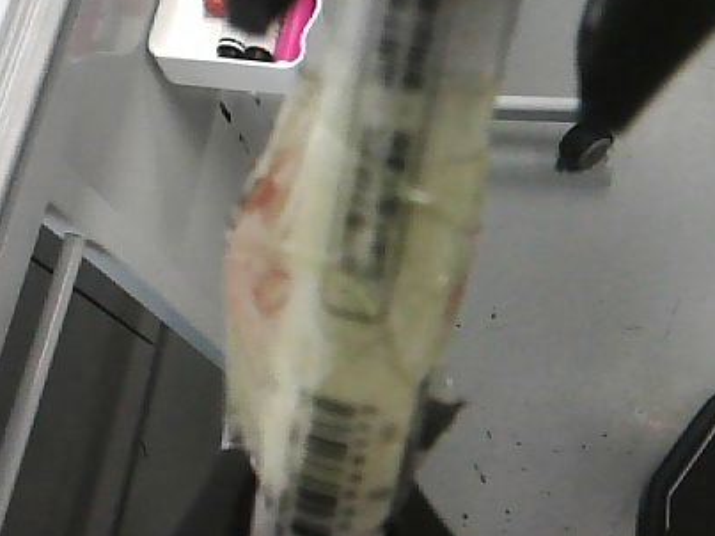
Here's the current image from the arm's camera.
Q1. Depth reading at point <581, 87>? A rough figure will do.
A1. about 8 cm

Q2. Work out how far point <621, 13> is from point <212, 71>. A rough figure will do.
A2. about 39 cm

Q3. From the camera's point of view, is point <621, 13> more than 15 cm away? (yes/no)
A3. no

Q4. How much farther from the camera is point <621, 457> than point <144, 217>? A rough figure will do.
A4. about 53 cm

